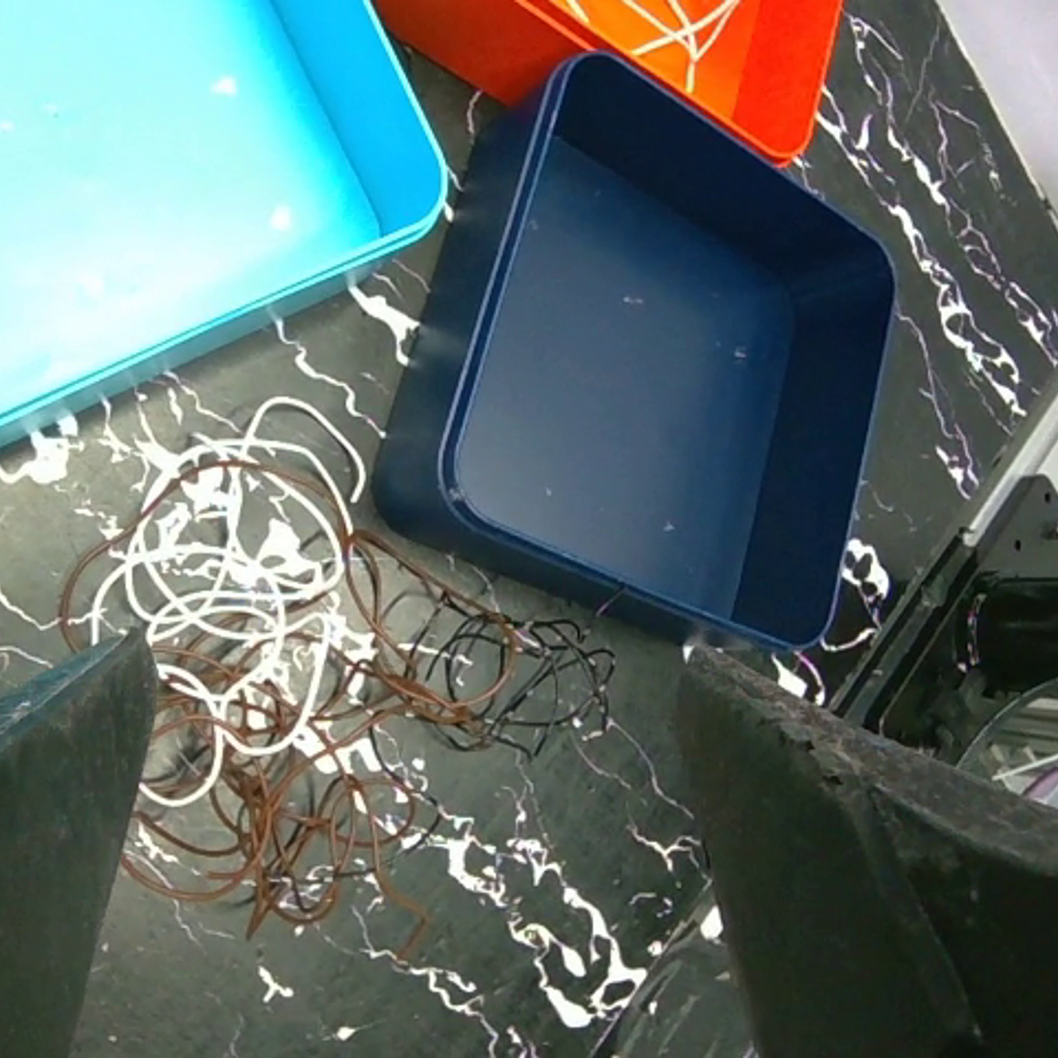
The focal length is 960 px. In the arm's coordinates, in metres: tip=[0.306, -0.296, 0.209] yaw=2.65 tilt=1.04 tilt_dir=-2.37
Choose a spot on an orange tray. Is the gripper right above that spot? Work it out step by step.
Orange tray: at (739, 54)
Where the gripper would land: (148, 631)
Error right in the picture ~ 0.263 m
Error up in the picture ~ 0.271 m
Picture right, in the arm's axes = (cos(yaw), sin(yaw)) = (cos(2.65), sin(2.65)) = (-0.882, 0.472)
Picture up, in the arm's axes = (-sin(yaw), cos(yaw)) = (-0.472, -0.882)
Move = error right * picture right + error up * picture up = 0.263 * (-0.882, 0.472) + 0.271 * (-0.472, -0.882) = (-0.360, -0.115) m
Goal = tip + move = (0.306, -0.296) + (-0.360, -0.115) = (-0.054, -0.411) m
Distance to move = sqrt((-0.360)**2 + (-0.115)**2) = 0.378 m
Lined up (within 0.02 m)? 0.378 >= 0.02, so no
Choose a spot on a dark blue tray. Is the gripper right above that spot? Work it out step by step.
Dark blue tray: at (622, 452)
Where the gripper would land: (148, 631)
Error right in the picture ~ 0.194 m
Error up in the picture ~ 0.076 m
Picture right, in the arm's axes = (cos(yaw), sin(yaw)) = (cos(2.65), sin(2.65)) = (-0.882, 0.472)
Picture up, in the arm's axes = (-sin(yaw), cos(yaw)) = (-0.472, -0.882)
Move = error right * picture right + error up * picture up = 0.194 * (-0.882, 0.472) + 0.076 * (-0.472, -0.882) = (-0.207, 0.025) m
Goal = tip + move = (0.306, -0.296) + (-0.207, 0.025) = (0.099, -0.271) m
Distance to move = sqrt((-0.207)**2 + 0.025**2) = 0.209 m
Lined up (within 0.02 m)? 0.209 >= 0.02, so no
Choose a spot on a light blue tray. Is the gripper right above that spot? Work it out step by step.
Light blue tray: at (71, 181)
Where the gripper would land: (148, 631)
Error right in the picture ~ -0.031 m
Error up in the picture ~ 0.148 m
Picture right, in the arm's axes = (cos(yaw), sin(yaw)) = (cos(2.65), sin(2.65)) = (-0.882, 0.472)
Picture up, in the arm's axes = (-sin(yaw), cos(yaw)) = (-0.472, -0.882)
Move = error right * picture right + error up * picture up = -0.031 * (-0.882, 0.472) + 0.148 * (-0.472, -0.882) = (-0.043, -0.145) m
Goal = tip + move = (0.306, -0.296) + (-0.043, -0.145) = (0.263, -0.441) m
Distance to move = sqrt((-0.043)**2 + (-0.145)**2) = 0.151 m
Lined up (within 0.02 m)? 0.151 >= 0.02, so no
